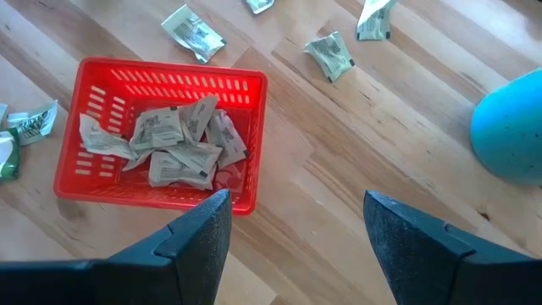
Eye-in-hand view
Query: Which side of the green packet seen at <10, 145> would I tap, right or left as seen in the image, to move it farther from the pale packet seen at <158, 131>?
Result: Right
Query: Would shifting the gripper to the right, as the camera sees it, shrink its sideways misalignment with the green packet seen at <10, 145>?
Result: No
